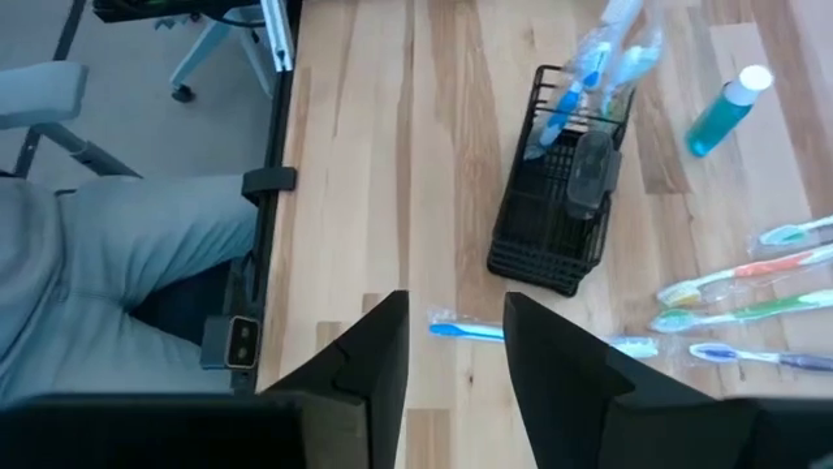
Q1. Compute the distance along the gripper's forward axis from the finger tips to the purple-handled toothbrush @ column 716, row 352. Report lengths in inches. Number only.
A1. 7.3

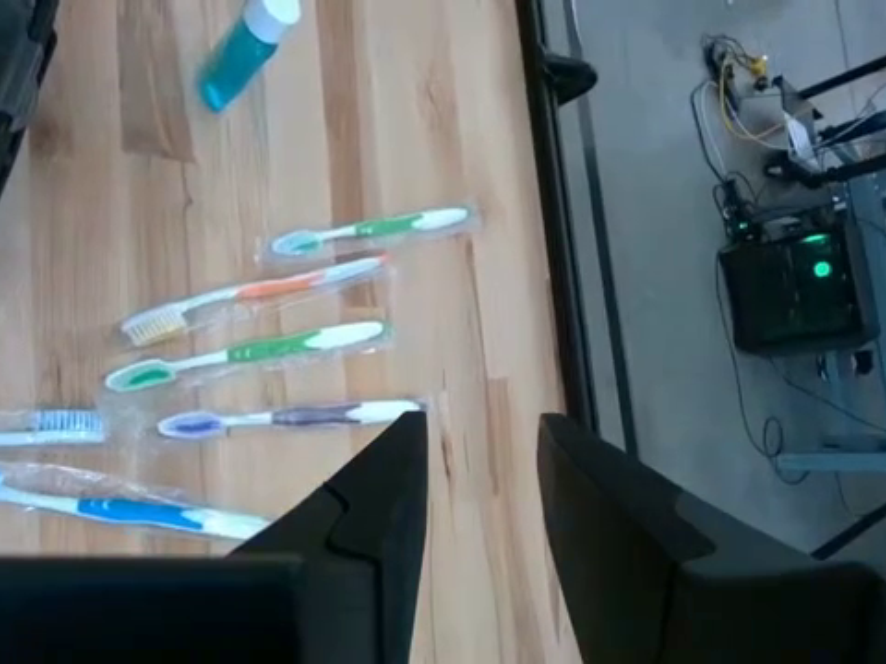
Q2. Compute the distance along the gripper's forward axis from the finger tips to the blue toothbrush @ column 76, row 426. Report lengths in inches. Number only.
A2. 6.3

